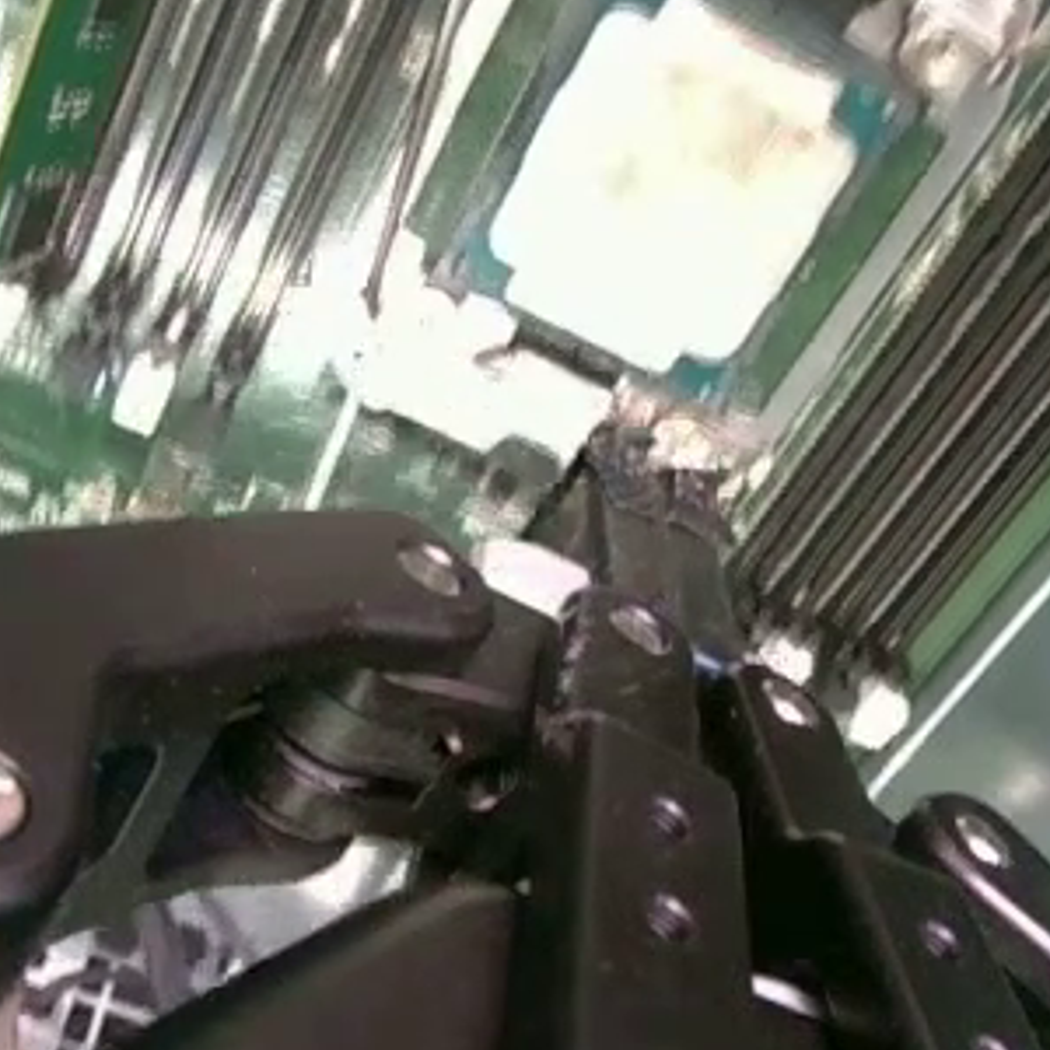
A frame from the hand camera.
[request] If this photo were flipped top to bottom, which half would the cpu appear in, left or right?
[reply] right
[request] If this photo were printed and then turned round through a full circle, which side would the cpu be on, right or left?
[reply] right
